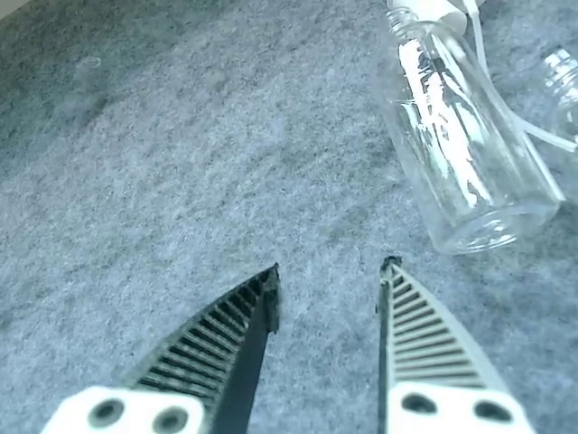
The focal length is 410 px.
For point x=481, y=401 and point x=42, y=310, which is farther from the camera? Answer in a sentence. Point x=42, y=310 is further away.
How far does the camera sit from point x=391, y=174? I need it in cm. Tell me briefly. 18.2 centimeters or so.
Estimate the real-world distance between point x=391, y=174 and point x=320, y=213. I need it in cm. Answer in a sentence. It's about 3.6 centimeters.
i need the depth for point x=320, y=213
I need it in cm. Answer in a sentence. Its depth is about 18.5 centimeters.
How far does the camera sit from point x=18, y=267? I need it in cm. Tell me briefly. Somewhere near 23.5 centimeters.
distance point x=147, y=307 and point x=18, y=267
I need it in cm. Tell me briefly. Close to 9.8 centimeters.
